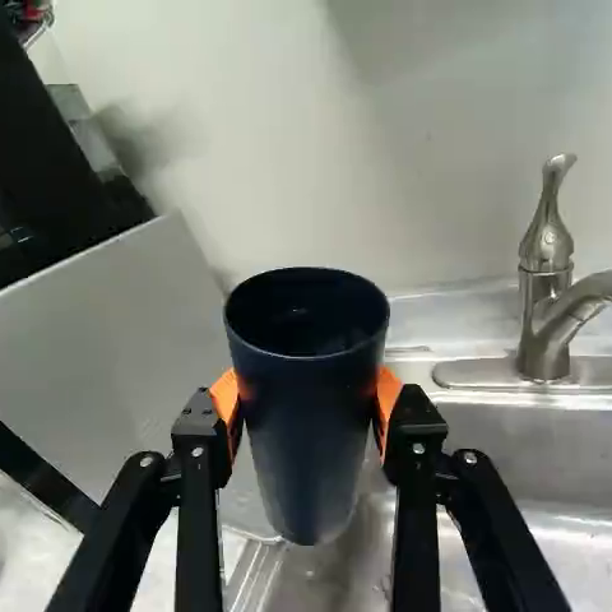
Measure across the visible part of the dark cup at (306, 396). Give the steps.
True size ≈ 16.4 cm
Edge pixels: (306, 268), (306, 543)
Size in pixels = 543 - 268 = 275 px
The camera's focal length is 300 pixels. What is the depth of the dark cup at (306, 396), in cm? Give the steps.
Distance from the camera = focal length × true size / size in pixels = 300 × 16.4 / 275 = 17.9 cm
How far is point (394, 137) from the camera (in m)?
0.395
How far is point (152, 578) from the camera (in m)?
0.331
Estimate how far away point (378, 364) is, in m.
0.128
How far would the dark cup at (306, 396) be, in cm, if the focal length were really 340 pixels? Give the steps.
Distance from the camera = focal length × true size / size in pixels = 340 × 16.4 / 275 = 20.3 cm
